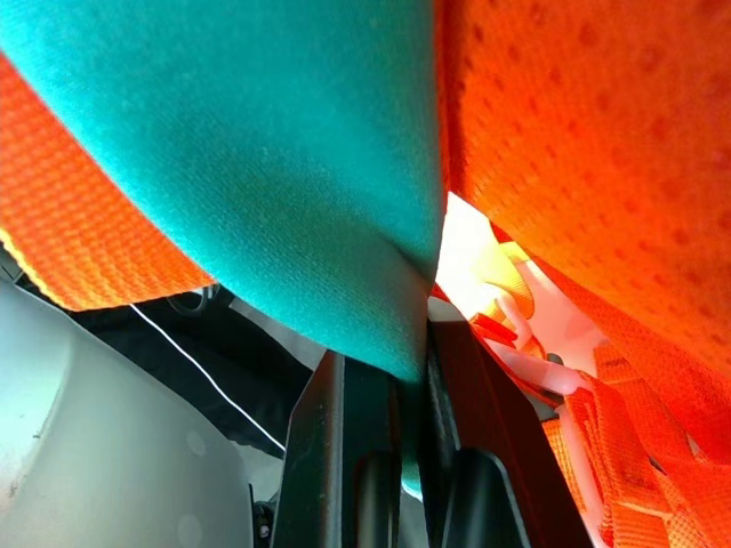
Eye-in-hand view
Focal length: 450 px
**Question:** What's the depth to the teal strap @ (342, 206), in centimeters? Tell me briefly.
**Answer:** 6.3 centimetres from the camera.

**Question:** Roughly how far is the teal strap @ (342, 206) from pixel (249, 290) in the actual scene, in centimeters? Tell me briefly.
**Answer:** About 1.7 centimetres.

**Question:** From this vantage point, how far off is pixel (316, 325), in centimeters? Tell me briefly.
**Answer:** Its depth is about 6.4 centimetres.

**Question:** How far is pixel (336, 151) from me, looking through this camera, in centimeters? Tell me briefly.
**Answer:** It's 6.0 centimetres away.

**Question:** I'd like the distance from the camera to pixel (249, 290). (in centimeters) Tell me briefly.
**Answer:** Roughly 6.1 centimetres from the viewpoint.

